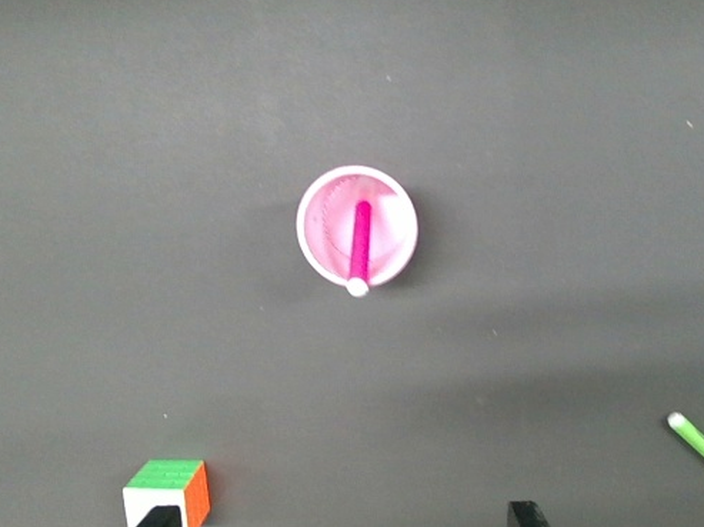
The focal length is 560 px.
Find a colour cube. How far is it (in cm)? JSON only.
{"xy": [167, 493], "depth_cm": 53.0}
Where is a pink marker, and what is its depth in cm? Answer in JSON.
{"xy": [359, 243], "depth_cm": 43.2}
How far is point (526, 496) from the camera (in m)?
0.58
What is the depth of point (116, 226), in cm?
52.2
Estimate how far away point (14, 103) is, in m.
0.50
